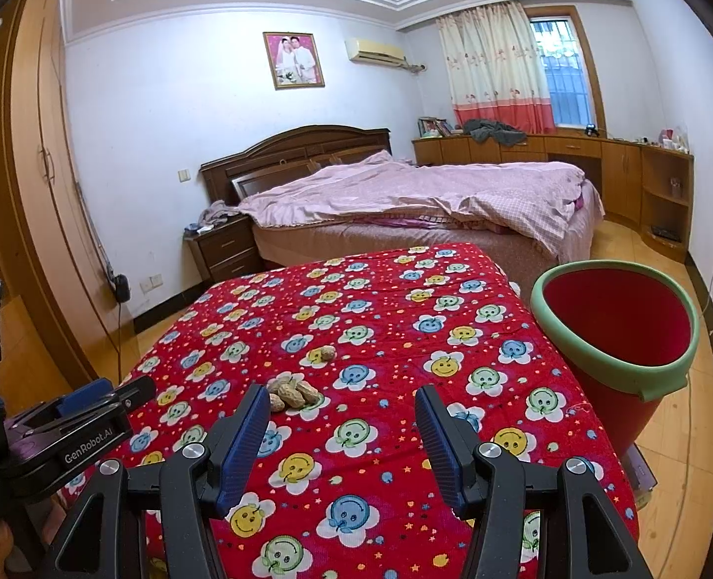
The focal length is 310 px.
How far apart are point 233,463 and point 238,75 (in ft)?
9.280

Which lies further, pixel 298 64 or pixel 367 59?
pixel 367 59

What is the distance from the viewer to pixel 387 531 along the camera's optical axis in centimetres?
14.4

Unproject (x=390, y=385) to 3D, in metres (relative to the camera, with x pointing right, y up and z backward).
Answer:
(0.031, -0.087, -0.269)

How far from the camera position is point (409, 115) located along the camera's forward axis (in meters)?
3.443

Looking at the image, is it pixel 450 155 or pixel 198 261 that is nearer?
pixel 198 261

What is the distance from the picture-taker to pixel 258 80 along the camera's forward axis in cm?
211.2

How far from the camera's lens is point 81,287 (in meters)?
0.709

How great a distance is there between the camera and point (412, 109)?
11.357ft

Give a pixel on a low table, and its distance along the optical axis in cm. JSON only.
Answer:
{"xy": [400, 320], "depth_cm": 36.7}

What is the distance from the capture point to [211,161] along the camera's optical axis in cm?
202.7

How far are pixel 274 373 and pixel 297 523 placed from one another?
0.583ft

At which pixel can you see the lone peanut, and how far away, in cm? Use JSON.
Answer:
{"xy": [327, 352], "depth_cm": 32.2}

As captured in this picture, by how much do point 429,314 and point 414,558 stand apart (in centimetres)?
27.5

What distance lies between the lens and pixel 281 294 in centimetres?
51.5

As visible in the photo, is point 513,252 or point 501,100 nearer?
point 513,252

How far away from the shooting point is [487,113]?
2.933 m

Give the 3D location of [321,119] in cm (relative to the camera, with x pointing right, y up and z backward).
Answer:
(-32.2, 165.1, -262.3)

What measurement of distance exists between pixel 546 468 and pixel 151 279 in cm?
239.0
